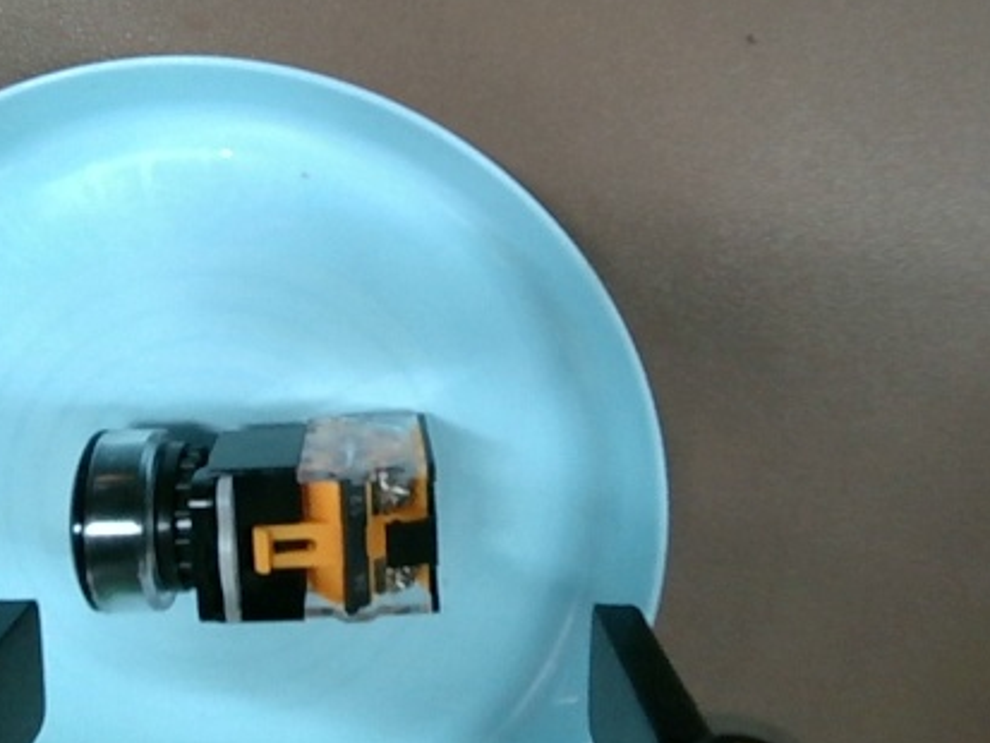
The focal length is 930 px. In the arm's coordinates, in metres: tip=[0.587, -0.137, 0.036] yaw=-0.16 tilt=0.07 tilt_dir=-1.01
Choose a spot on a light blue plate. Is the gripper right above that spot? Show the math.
Light blue plate: at (214, 240)
Where the gripper would land: (319, 566)
Error right in the image ≈ -0.019 m
Error up in the image ≈ 0.072 m
Image right, in the arm's axes = (cos(yaw), sin(yaw)) = (cos(-0.16), sin(-0.16)) = (0.987, -0.159)
Image up, in the arm's axes = (-sin(yaw), cos(yaw)) = (0.159, 0.987)
Move = error right × image right + error up × image up = -0.019 × (0.987, -0.159) + 0.072 × (0.159, 0.987) = (-0.007, 0.074) m
New position = tip + move = (0.587, -0.137) + (-0.007, 0.074) = (0.580, -0.063) m
Distance to move = √((-0.007)² + 0.074²) = 0.074 m
Lined up (within 0.02 m)? 0.074 ≥ 0.02, so no
